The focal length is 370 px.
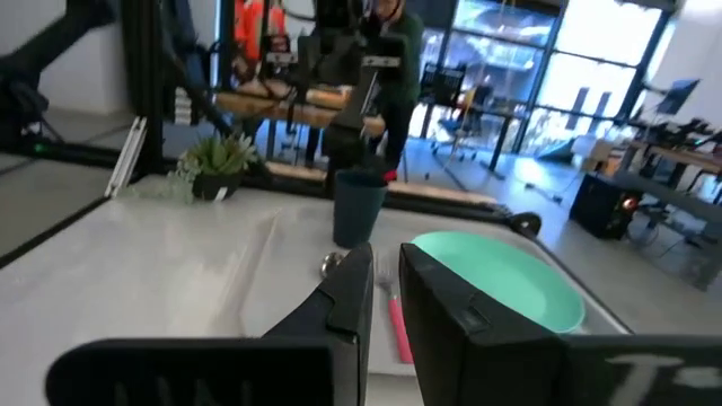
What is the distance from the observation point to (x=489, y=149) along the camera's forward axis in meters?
4.636

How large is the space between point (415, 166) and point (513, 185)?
110.4cm

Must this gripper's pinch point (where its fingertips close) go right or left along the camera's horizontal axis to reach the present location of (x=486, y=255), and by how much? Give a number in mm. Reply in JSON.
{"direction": "right", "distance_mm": 205}

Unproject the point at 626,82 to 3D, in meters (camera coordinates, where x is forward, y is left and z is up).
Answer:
(4.539, -3.352, 1.480)

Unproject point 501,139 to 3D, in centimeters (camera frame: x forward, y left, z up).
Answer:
(454.1, -177.8, 77.3)

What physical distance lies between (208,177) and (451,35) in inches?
179.96

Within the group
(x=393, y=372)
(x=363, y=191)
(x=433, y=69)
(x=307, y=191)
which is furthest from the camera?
(x=433, y=69)

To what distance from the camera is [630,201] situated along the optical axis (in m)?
2.962

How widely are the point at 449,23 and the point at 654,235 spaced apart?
10.277ft

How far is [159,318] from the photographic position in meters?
0.368

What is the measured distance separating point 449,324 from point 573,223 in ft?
12.267

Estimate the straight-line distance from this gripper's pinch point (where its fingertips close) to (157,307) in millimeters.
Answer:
362

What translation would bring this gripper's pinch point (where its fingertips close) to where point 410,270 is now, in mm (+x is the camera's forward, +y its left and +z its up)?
(-19, -2, 2)

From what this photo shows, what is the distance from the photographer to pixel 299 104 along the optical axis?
1.609 metres

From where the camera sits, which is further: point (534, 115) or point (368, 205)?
point (534, 115)

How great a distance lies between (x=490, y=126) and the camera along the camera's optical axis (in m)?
4.525

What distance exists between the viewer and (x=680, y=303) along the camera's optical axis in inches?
88.20

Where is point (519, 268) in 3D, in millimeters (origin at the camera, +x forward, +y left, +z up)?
(585, -258, -107)

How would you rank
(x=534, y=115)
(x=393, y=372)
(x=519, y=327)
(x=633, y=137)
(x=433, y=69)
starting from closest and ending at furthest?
1. (x=519, y=327)
2. (x=393, y=372)
3. (x=633, y=137)
4. (x=433, y=69)
5. (x=534, y=115)

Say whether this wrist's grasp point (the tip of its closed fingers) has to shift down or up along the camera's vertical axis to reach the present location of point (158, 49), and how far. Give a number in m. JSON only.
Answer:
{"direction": "up", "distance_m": 0.273}

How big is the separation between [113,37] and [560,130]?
16.863 feet

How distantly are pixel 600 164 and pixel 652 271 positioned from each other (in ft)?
5.612

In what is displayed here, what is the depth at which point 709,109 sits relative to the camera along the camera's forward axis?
358.1 cm

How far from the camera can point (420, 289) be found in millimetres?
84

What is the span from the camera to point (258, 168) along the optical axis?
2.337 ft

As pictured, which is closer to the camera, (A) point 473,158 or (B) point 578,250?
(B) point 578,250

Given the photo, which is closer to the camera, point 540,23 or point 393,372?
point 393,372
